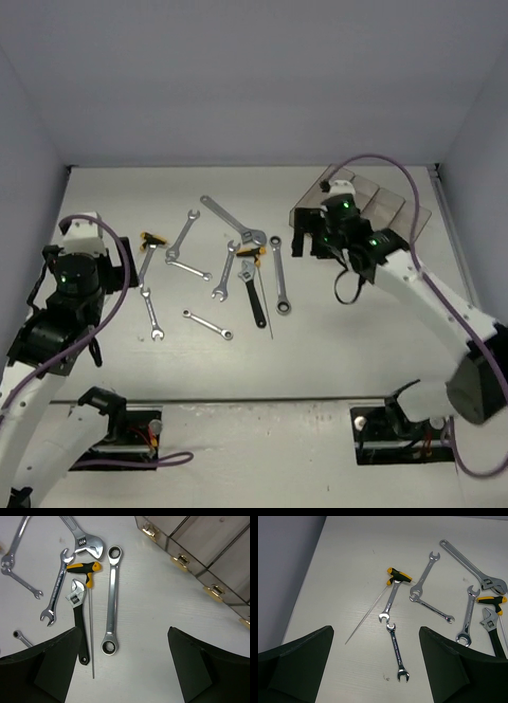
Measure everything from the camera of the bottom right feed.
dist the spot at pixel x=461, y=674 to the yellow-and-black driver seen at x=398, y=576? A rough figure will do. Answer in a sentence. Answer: That's roughly 385mm.
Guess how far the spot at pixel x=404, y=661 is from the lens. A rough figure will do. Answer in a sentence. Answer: It's roughly 374mm from the lens.
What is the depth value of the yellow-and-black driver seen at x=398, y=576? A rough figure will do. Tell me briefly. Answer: 434mm or so.
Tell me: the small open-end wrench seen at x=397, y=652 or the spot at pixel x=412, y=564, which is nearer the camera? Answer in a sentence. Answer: That would be the small open-end wrench seen at x=397, y=652.
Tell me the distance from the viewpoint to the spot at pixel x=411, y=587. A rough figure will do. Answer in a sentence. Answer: It's about 440mm away.
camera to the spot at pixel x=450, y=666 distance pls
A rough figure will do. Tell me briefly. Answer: Maybe 84mm.
